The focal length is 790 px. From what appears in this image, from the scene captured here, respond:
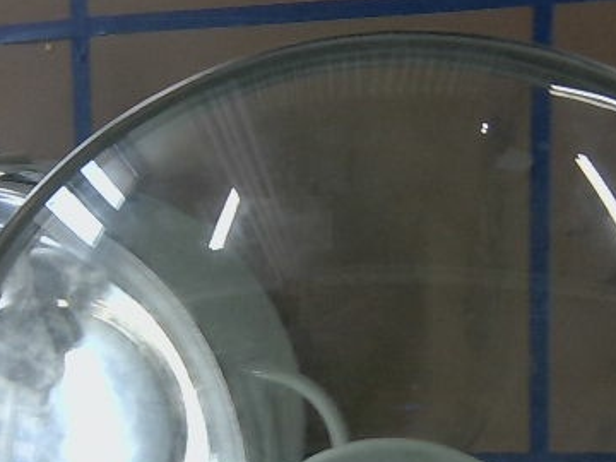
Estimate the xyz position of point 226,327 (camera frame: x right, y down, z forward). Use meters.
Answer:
(-0.027, 0.032, 0.263)

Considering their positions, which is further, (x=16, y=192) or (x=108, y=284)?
(x=16, y=192)

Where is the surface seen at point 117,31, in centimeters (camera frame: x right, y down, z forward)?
(-10.0, -10.4, 42.6)

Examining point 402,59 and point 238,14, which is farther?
point 238,14

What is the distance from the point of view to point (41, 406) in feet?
0.718

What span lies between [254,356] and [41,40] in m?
0.246

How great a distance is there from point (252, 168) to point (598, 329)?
0.676 ft

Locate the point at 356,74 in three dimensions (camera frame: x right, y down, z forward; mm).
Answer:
(13, -41, 209)

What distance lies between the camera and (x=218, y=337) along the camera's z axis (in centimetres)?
26.3

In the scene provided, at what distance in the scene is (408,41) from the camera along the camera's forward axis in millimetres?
203

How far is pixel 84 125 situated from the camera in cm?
43.0

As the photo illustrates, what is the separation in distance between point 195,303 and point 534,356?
0.176 m

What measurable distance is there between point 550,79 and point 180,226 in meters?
0.108

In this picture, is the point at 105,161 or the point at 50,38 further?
the point at 50,38

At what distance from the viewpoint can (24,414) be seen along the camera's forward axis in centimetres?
21.5

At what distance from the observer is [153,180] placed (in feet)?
0.697

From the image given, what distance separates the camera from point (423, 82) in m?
0.213

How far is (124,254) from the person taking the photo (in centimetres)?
22.0

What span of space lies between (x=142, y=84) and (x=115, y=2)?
0.045 meters

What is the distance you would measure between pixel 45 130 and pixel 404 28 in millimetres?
198

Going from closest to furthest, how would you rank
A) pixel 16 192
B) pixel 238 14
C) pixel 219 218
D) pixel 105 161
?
1. pixel 105 161
2. pixel 219 218
3. pixel 16 192
4. pixel 238 14

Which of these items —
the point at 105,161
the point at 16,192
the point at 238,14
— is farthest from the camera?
the point at 238,14

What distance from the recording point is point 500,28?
0.397m
